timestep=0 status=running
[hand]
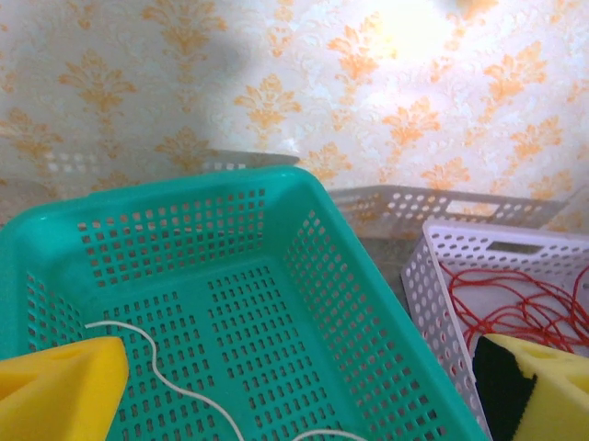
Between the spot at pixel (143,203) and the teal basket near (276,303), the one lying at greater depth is the teal basket near (276,303).
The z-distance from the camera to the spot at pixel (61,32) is 10.5 in.
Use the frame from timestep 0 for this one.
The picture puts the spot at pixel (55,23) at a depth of 10.4 in.
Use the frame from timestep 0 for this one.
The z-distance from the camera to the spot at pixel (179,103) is 12.6 in.
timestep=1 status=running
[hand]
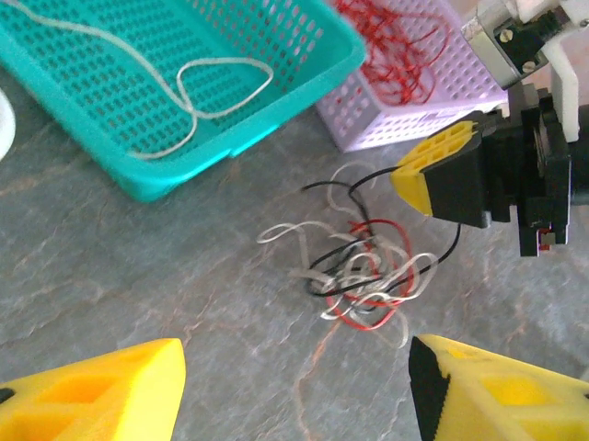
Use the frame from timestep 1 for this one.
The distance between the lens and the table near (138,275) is 10.5 in.
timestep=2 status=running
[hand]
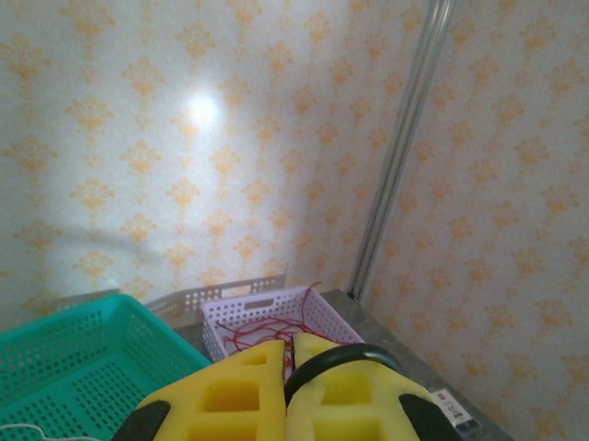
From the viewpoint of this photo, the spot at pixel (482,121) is 27.3 in away.
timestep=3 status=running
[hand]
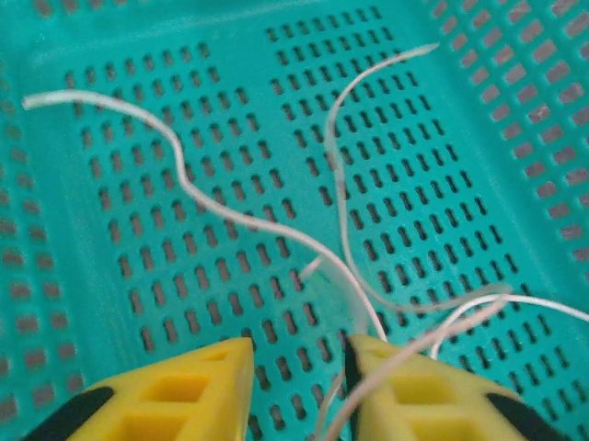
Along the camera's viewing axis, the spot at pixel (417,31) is 7.7 in out.
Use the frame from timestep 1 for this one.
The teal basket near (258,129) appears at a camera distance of 9.3 in.
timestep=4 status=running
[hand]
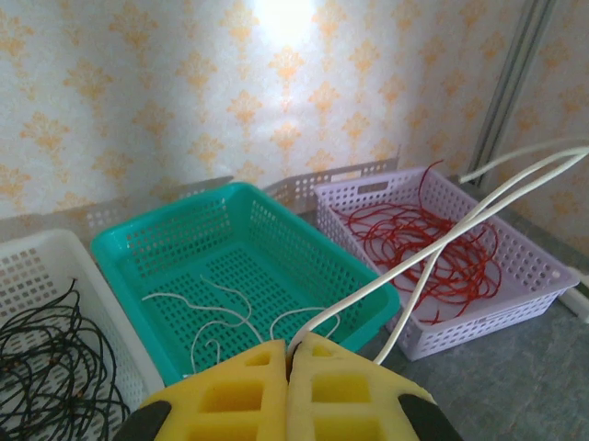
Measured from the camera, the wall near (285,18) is 20.9 in away.
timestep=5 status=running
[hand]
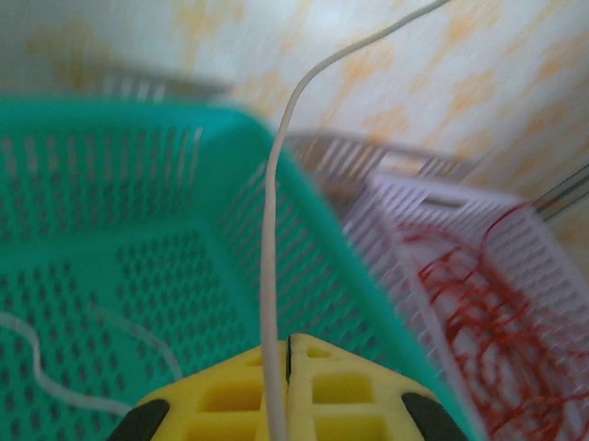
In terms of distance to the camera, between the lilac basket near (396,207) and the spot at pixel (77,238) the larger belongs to the lilac basket near (396,207).
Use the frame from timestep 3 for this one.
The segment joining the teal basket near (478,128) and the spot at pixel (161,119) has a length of 6.1 in.
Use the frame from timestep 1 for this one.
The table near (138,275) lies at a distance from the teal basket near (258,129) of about 5.5 in.
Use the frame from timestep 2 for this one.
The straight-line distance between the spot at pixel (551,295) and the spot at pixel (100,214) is 30.2 in.
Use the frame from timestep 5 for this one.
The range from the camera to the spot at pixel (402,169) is 18.0 in.
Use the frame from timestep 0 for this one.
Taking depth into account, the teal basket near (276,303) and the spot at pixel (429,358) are 6.4 in apart.
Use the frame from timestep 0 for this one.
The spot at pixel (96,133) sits 13.3 in from the camera.
